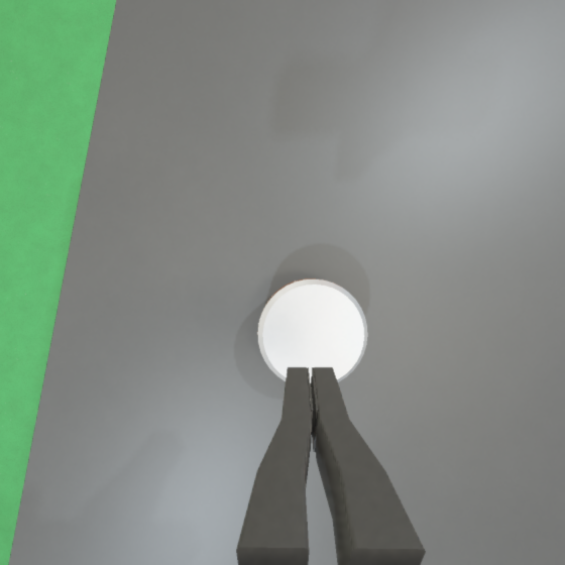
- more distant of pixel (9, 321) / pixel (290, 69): Pixel (9, 321)
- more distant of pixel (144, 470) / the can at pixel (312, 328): Pixel (144, 470)
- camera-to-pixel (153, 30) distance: 26 cm
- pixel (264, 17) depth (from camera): 26 cm
